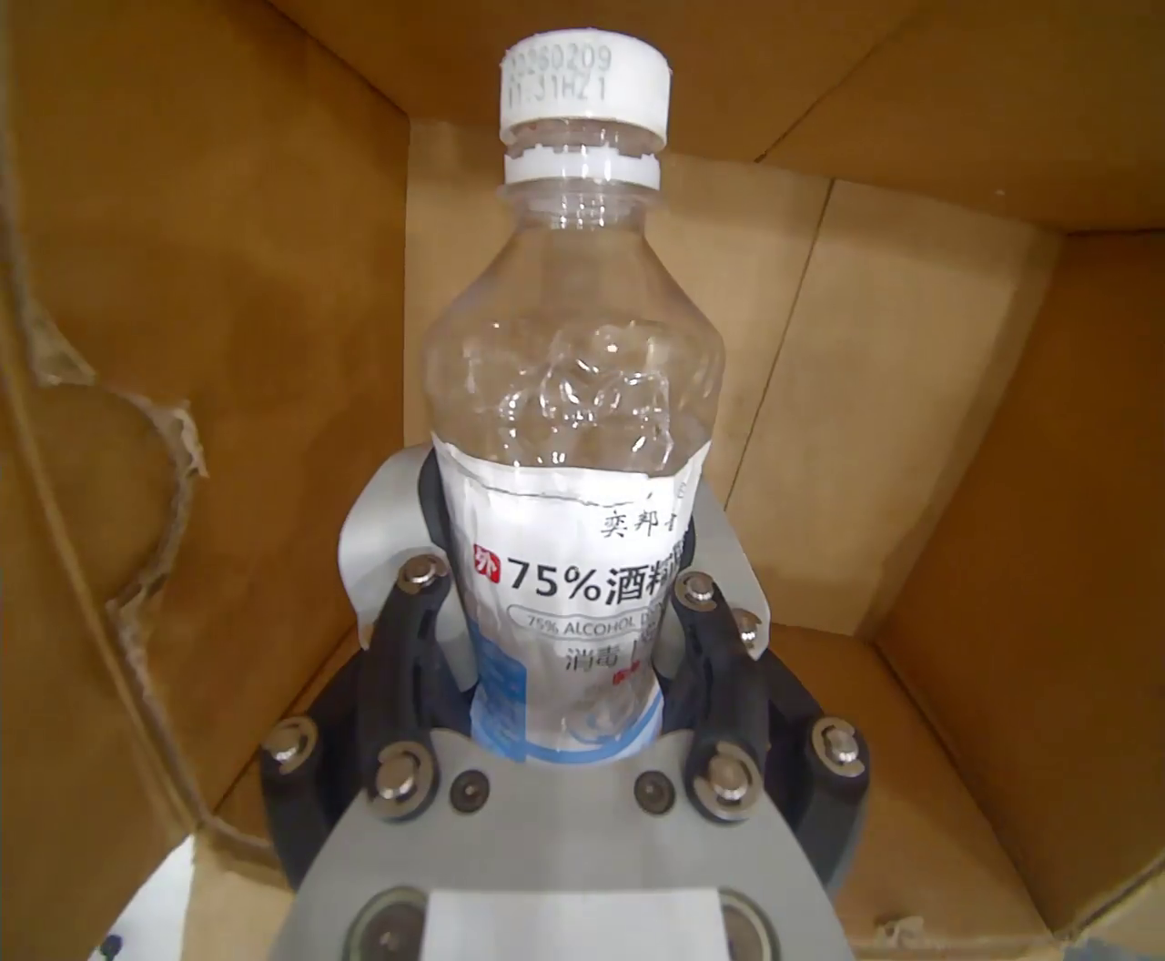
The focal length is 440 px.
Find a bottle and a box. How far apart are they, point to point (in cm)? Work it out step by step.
Bottle: at (572, 375), depth ≈ 7.7 cm
Box: at (944, 405), depth ≈ 21.7 cm
Difference across the image ≈ 19.6 cm
Depth difference = 21.7 - 7.7 = 14.0 cm
Straight-line distance = √(difference across the image² + depth difference²) = √(19.6² + 14.0²) = 24.1 cm
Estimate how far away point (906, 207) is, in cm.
19.0
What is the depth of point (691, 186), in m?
0.197
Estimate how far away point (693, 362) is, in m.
0.084
